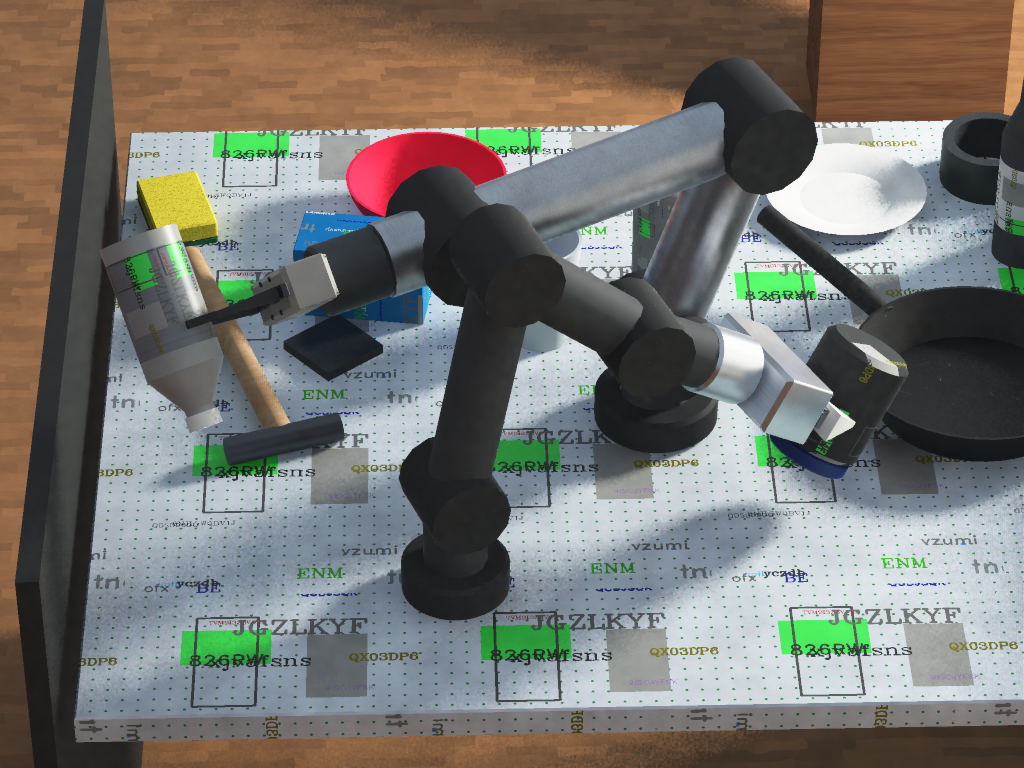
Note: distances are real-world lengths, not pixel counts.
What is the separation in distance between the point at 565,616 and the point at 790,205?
2.173 ft

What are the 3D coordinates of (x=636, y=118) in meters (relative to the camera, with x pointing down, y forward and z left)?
(-0.366, 5.182, -0.171)

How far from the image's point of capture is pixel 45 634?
3156 millimetres

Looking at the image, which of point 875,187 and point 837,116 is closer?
point 875,187

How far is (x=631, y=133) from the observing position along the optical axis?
10.980 feet

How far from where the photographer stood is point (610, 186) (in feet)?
10.90

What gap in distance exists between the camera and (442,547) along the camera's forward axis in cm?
326.4

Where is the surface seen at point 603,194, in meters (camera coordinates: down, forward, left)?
(-0.167, 3.321, -0.081)

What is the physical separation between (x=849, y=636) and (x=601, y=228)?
0.65 metres

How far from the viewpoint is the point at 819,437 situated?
3378 mm

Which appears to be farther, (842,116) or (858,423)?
(842,116)

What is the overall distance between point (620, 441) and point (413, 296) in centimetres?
27.7

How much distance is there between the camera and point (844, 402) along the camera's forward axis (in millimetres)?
3366

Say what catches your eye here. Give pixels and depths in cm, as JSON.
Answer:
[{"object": "sponge", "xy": [178, 206], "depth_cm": 378.1}]

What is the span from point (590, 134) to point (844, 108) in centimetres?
127.7

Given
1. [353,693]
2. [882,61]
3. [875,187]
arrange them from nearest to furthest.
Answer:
[353,693], [875,187], [882,61]

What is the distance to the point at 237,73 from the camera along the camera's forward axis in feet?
17.30

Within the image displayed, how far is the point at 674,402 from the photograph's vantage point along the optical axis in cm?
348.1
